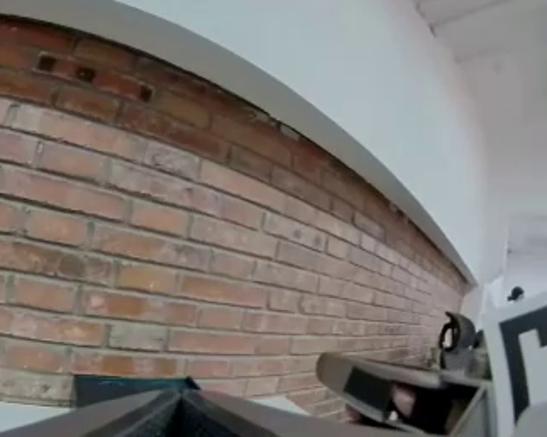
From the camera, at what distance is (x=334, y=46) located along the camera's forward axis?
599 mm

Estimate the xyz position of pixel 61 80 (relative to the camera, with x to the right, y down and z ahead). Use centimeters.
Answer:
(-35.0, -27.4, 33.8)

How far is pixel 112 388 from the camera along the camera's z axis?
12.83 inches

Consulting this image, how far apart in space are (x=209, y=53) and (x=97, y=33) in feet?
0.664

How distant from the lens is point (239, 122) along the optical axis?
0.593 metres

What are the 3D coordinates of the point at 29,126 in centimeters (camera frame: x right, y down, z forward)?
(-38.7, -18.2, 29.9)

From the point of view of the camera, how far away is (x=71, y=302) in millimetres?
323

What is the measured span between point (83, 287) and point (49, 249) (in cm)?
8.9

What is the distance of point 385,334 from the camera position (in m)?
1.089

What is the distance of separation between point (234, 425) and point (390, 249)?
113.1cm

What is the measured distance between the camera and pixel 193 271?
19.29 inches

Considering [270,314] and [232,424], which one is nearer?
[232,424]

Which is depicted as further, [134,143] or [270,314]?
[270,314]

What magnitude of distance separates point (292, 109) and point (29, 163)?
52.3 cm

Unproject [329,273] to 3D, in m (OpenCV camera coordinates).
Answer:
(0.172, 0.161, 0.793)

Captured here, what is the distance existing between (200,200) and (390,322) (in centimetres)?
103.0

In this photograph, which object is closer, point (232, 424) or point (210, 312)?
point (232, 424)

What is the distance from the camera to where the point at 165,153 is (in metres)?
0.467

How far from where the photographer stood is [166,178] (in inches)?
18.32

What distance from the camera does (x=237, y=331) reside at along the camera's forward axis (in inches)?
21.94

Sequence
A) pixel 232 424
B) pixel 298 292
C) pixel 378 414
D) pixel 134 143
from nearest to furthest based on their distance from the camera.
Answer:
pixel 232 424 → pixel 378 414 → pixel 134 143 → pixel 298 292

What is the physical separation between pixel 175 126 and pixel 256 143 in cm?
20.5

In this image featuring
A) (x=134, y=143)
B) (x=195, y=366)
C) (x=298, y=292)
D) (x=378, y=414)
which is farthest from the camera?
(x=298, y=292)
